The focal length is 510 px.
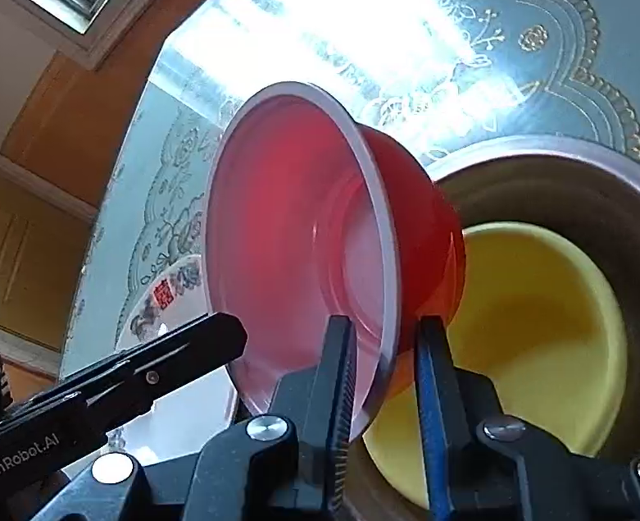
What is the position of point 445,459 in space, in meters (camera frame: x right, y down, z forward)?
(0.019, 0.033, 0.076)

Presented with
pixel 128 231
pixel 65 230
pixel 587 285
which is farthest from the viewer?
pixel 65 230

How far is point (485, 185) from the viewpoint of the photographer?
0.210 meters

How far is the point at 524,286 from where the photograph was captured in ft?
0.664

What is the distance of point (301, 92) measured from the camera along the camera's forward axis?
142 millimetres

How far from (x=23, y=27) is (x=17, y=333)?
5.112 feet

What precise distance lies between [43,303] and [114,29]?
1604mm

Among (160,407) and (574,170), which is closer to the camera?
(574,170)

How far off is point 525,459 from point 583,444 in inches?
4.23

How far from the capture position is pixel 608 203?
165 millimetres

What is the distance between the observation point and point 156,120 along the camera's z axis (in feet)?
2.579

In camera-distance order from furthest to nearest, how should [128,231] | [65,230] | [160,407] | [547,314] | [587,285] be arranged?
[65,230] > [128,231] > [160,407] > [547,314] > [587,285]

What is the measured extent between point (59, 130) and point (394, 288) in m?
2.592

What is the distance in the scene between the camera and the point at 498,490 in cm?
7.0

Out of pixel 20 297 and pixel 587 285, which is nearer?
pixel 587 285

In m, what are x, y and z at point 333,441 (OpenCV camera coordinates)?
(0.002, 0.032, 0.085)

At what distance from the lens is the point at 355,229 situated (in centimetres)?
18.7

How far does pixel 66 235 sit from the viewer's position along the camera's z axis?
276.0cm

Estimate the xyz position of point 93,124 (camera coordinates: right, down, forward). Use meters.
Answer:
(-1.099, -0.611, 2.188)

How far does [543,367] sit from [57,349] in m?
2.855

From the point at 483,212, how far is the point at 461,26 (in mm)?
193

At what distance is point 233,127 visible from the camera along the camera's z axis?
0.176 metres

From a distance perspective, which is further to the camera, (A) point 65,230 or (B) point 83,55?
(A) point 65,230
